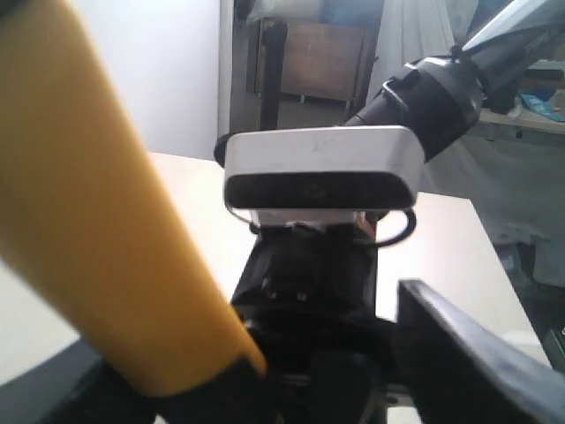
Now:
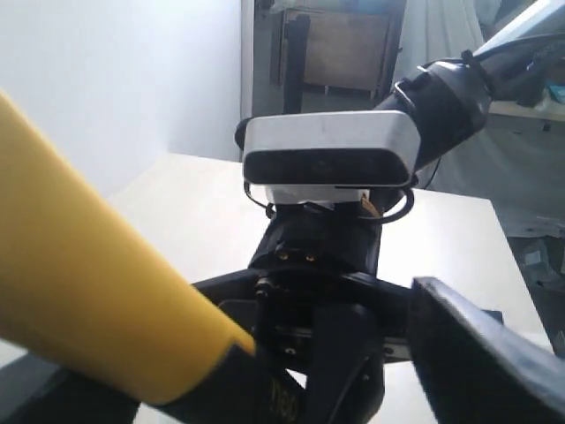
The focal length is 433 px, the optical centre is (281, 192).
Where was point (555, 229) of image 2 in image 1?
[527, 235]
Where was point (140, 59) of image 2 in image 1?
[115, 54]
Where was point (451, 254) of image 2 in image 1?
[436, 254]
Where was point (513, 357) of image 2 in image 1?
on the gripper
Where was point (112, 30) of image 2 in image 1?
[85, 22]
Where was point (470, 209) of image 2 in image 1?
[453, 210]
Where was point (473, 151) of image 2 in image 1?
[447, 159]
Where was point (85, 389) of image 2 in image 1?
on the gripper
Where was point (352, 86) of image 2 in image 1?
[328, 95]
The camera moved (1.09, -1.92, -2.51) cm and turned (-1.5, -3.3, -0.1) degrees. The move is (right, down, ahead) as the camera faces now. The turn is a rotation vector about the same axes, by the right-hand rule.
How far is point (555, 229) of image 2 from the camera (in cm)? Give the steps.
In image 1: (527, 235)
Lens distortion: small
Corrected for the turn = (527, 235) rotated by (1.5, 3.3, 0.1) degrees = (560, 225)
Shift in x = 560 - 555 = 5 px, too small to triangulate
Depth by eye: about 214.5 cm
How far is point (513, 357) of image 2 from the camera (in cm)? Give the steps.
In image 1: it moves with the camera, so can't triangulate
Depth by eye: about 7.7 cm
